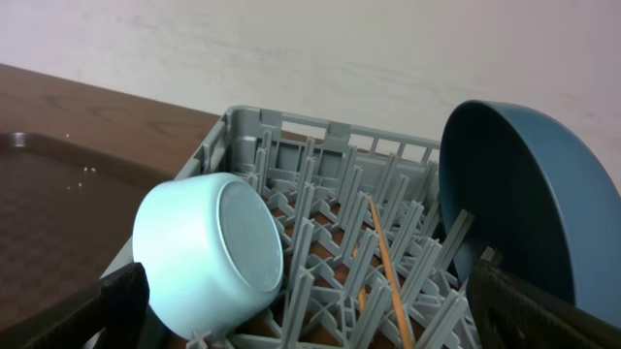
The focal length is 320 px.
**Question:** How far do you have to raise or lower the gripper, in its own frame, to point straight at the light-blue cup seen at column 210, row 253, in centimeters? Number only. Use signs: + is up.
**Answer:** -4.6

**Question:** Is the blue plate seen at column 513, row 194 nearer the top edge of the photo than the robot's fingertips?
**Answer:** yes

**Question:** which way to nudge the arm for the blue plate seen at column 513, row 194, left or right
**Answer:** right

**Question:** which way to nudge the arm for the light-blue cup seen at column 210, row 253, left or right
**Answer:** left

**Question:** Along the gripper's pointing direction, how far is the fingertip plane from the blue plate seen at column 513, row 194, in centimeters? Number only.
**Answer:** 17.8

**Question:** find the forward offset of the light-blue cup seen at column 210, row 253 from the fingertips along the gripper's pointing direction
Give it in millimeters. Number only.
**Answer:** 73

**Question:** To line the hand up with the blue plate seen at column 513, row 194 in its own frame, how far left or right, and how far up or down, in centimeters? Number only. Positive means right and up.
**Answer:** 18.5, -6.3

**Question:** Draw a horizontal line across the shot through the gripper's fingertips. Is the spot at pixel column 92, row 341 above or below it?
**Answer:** below

